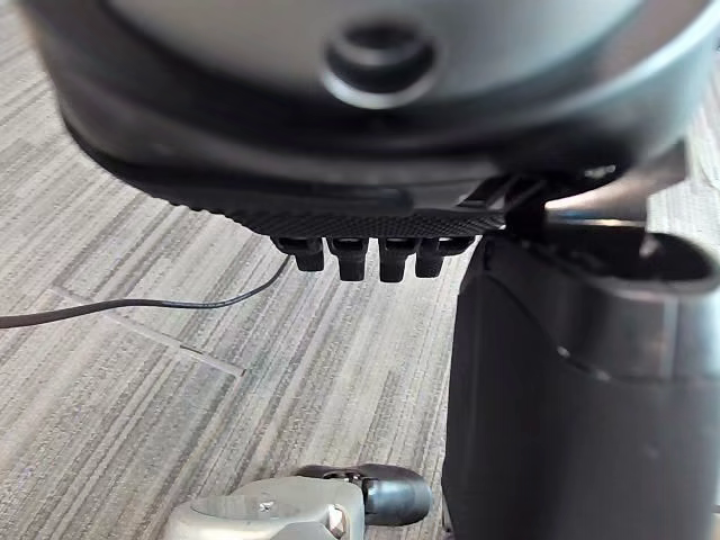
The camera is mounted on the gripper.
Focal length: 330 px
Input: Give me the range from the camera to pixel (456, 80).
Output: I'd say 42 millimeters.
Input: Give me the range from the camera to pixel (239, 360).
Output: I'd say 552 millimeters.
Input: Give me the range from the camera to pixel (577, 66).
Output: I'd say 40 millimeters.
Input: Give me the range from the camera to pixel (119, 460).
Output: I'd say 484 millimeters.
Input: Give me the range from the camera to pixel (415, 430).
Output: I'd say 552 millimeters.
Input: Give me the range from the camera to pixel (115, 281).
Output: I'd say 571 millimeters.
